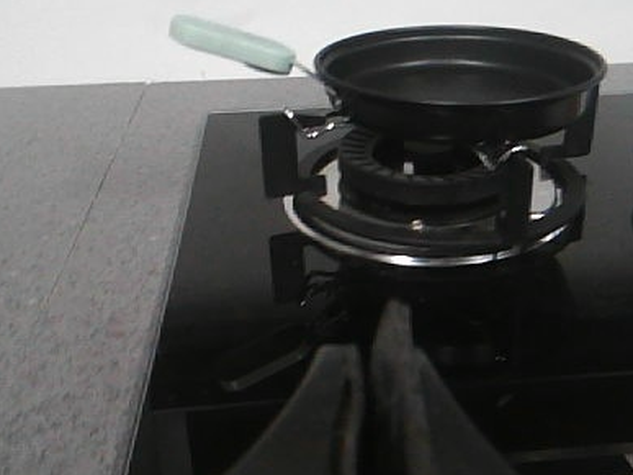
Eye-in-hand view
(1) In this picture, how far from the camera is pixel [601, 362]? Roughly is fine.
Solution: 13 in.
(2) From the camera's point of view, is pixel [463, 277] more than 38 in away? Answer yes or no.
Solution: No
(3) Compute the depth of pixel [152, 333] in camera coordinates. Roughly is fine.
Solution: 15 in from the camera.
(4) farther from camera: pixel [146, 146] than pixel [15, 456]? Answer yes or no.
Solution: Yes
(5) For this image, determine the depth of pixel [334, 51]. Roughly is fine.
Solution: The camera is 19 in from pixel [334, 51].
